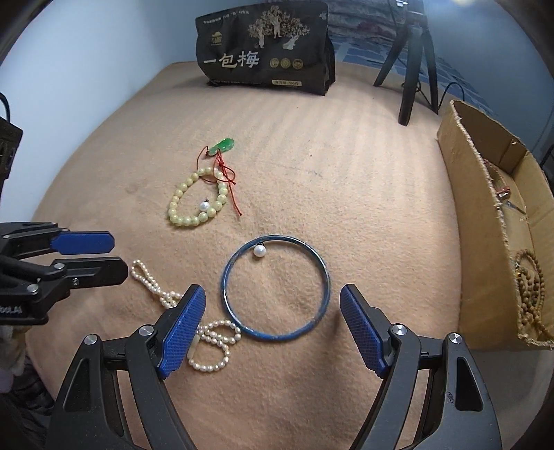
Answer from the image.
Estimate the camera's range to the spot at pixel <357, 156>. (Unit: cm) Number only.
18.4

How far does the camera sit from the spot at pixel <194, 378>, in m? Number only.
0.106

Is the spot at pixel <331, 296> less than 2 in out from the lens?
No.

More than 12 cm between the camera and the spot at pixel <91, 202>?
Yes.

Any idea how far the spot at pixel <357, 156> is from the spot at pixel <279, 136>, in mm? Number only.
83

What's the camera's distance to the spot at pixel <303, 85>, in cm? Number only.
25.4

